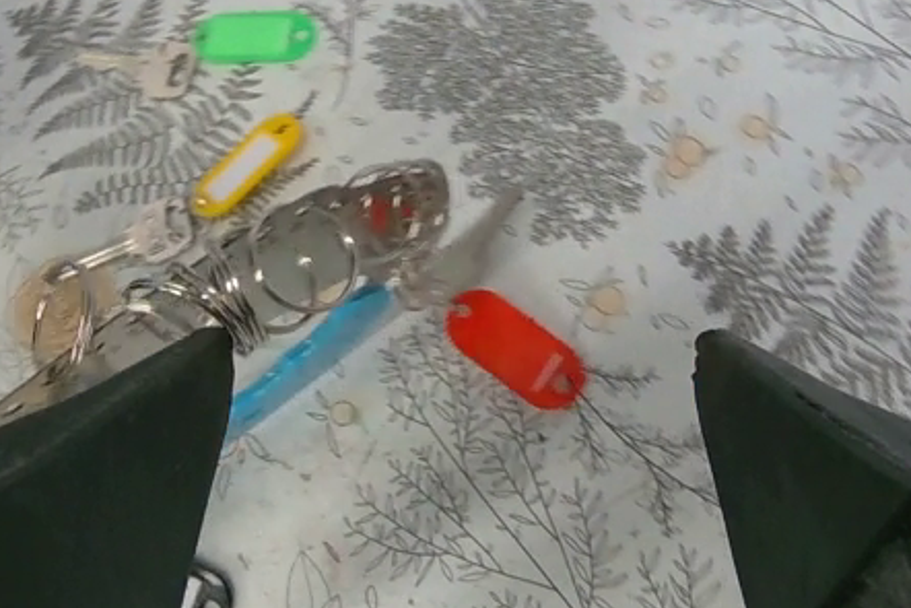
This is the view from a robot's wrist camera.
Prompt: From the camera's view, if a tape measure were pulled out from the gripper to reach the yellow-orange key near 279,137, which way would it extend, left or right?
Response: Left.

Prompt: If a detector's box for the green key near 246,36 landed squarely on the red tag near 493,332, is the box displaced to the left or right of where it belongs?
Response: Right.

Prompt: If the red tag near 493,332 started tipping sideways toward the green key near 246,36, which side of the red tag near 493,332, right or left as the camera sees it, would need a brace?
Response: Left.

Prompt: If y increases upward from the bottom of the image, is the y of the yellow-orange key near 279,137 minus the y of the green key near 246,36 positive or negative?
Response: Negative.

